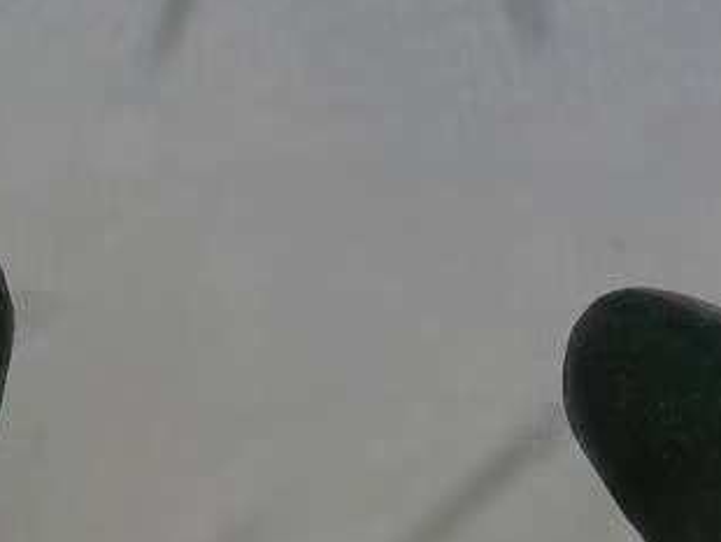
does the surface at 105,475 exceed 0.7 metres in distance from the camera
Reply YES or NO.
NO
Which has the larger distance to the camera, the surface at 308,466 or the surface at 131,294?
The surface at 308,466 is further away.
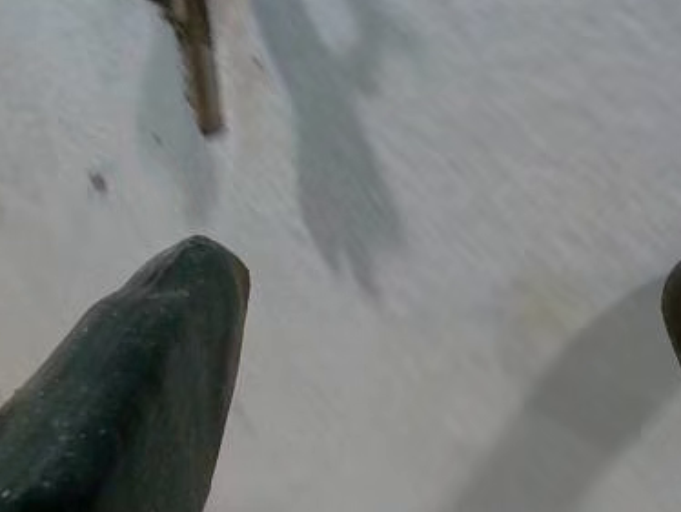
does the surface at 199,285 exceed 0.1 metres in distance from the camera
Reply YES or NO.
NO
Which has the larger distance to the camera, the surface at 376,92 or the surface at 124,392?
The surface at 376,92 is further away.
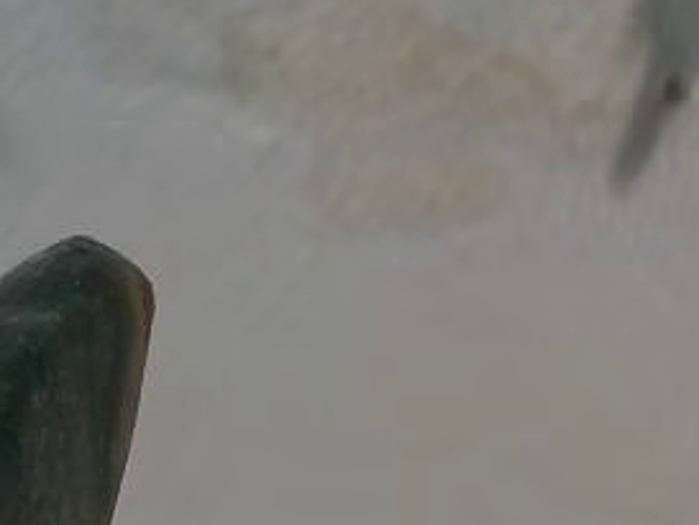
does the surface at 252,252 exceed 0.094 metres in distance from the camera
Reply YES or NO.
YES
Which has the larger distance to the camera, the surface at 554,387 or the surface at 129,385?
The surface at 554,387 is further away.
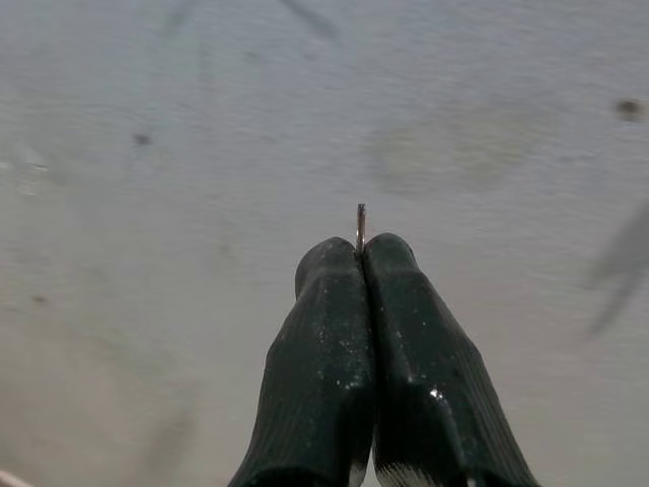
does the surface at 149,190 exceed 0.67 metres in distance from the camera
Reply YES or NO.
NO
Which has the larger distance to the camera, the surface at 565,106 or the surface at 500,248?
The surface at 500,248 is further away.
